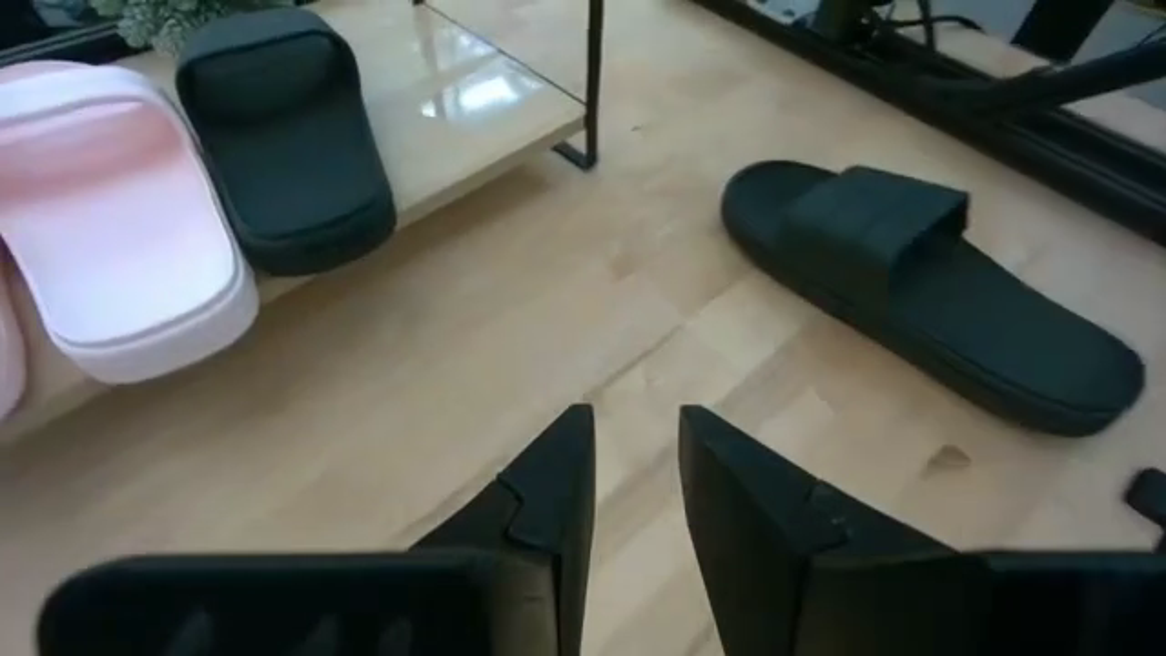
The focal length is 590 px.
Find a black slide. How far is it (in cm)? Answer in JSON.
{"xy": [268, 75], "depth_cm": 31.4}
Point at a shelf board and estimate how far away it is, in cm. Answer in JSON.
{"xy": [467, 115], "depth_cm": 38.1}
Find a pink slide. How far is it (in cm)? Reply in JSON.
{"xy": [115, 235], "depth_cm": 26.9}
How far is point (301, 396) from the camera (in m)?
0.303
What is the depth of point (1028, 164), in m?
0.428
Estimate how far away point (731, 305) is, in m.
0.352
